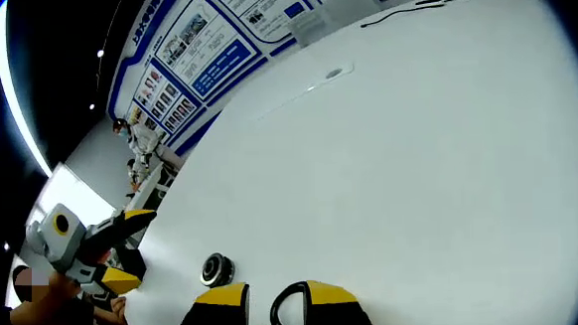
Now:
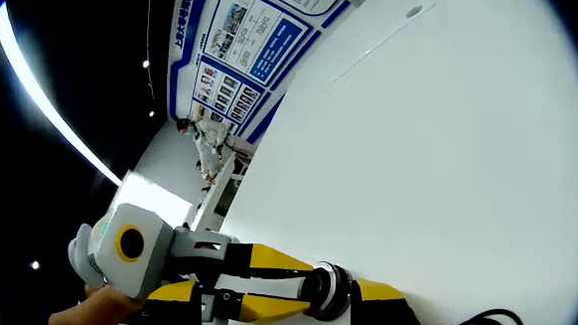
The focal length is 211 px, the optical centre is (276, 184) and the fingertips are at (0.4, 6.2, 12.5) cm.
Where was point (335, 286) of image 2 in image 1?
[222, 267]
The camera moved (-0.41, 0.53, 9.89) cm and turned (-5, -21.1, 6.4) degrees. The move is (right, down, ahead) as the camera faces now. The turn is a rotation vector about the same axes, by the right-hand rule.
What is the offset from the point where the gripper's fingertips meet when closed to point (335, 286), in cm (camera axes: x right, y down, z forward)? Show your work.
In image 1: (222, 267)
Lens distortion: large, but it has little effect on this depth
Corrected for the turn = (222, 267) rotated by (5, 21.1, -6.4) degrees = (309, 246)
Parallax in y = 246 − 286 = -40 px
Pixels from centre = 246 − 184 = 62 px
Depth = (focal length × move down − pixels from centre × move ahead) / parallax = (211 × 0.53 − 62 × 9.89) / (-40) = (111.83 − 613.18) / (-40) = -501.35 / (-40) = 12.5 cm
Right of the camera ≈ 4.0 cm
Down from the camera ≈ 6.8 cm
Offset = (right, down, depth) − fingertips = (4.0, 6.8, 12.5) − (0.4, 6.2, 12.5) = (3.6, 0.6, 0.0) cm
Is that point where the fingertips would close? maybe
